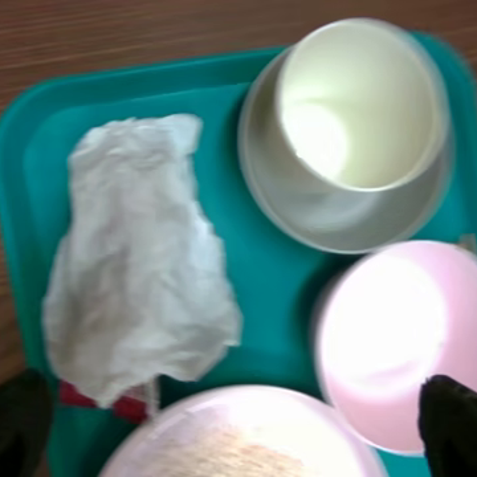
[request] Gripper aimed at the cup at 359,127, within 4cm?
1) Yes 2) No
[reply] 2) No
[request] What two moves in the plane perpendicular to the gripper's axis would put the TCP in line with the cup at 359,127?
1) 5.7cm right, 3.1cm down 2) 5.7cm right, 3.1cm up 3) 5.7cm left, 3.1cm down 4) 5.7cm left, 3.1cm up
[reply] 2) 5.7cm right, 3.1cm up
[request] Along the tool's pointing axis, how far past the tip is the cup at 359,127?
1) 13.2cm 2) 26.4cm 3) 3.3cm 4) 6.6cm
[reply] 1) 13.2cm
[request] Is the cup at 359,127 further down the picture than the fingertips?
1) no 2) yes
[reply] 1) no
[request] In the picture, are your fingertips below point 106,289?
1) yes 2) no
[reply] 1) yes
